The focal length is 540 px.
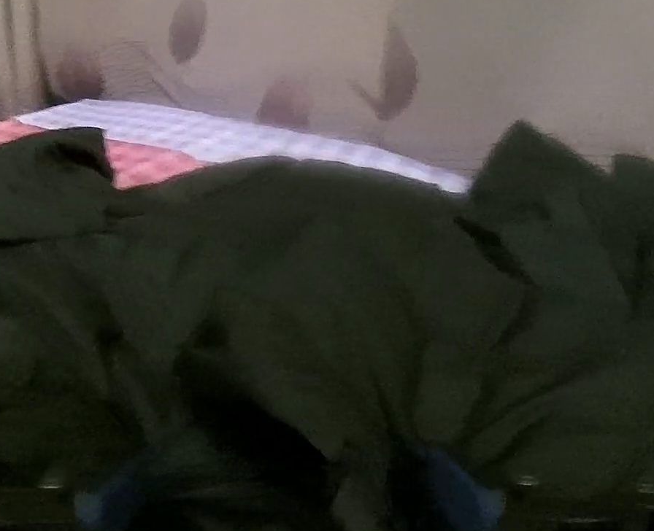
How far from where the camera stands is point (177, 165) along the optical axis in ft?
1.37

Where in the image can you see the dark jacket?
(298, 292)

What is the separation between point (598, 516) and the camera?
0.240ft

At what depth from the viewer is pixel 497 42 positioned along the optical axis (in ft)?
1.16

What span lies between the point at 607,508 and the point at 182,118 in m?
0.54

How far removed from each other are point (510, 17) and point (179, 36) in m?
0.35

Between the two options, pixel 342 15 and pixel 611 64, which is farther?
pixel 342 15

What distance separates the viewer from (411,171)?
42.2cm

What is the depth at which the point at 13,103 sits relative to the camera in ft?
1.98

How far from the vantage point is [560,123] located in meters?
0.36

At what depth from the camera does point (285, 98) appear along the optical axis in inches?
19.59

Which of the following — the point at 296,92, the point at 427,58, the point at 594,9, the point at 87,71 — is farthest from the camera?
the point at 87,71

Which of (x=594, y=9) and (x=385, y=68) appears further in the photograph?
(x=385, y=68)

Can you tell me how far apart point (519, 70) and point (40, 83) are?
0.56 meters

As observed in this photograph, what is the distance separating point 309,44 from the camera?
456 mm

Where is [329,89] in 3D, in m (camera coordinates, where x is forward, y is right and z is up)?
(0.463, 0.004, 0.156)

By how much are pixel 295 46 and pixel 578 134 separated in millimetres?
256

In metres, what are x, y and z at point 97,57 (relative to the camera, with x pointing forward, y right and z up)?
(0.574, -0.266, 0.254)
